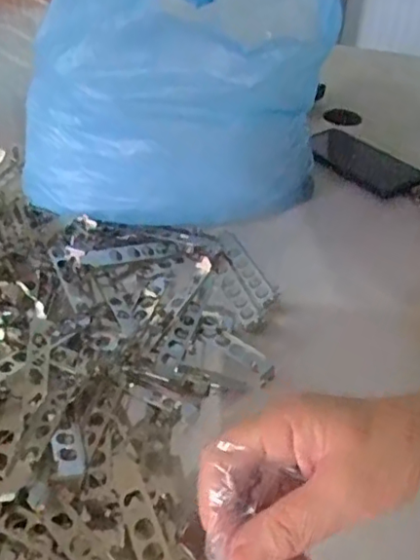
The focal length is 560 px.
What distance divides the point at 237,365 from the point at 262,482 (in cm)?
17.3

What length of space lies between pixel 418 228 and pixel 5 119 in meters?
0.520

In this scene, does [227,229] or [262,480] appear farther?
[227,229]

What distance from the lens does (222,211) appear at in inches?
22.38

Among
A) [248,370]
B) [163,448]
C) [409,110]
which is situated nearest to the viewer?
[163,448]

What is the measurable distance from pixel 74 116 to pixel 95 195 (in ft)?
0.256

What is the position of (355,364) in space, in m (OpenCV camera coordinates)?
(0.124, 0.072, 0.480)

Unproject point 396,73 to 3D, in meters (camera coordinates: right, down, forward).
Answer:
(0.292, -0.323, 0.851)

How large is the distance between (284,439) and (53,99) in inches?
14.77

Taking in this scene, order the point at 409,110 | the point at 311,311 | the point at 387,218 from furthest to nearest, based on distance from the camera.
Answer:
the point at 409,110 → the point at 387,218 → the point at 311,311

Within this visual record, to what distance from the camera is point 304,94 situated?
0.530 meters

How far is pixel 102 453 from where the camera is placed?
0.392 metres

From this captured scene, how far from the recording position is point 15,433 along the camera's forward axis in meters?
0.397

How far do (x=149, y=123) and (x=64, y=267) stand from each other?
159mm

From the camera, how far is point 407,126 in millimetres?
927

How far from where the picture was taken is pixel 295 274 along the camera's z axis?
1.886ft

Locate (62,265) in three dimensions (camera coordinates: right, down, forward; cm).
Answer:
(-13.8, -1.4, 53.5)

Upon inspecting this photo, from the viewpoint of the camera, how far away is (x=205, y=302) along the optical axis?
53.4 centimetres

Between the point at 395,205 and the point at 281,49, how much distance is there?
30.8 cm

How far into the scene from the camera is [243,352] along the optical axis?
1.553ft

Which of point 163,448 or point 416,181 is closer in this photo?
point 163,448

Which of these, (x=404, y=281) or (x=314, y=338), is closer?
(x=314, y=338)

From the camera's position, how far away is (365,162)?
28.12 inches
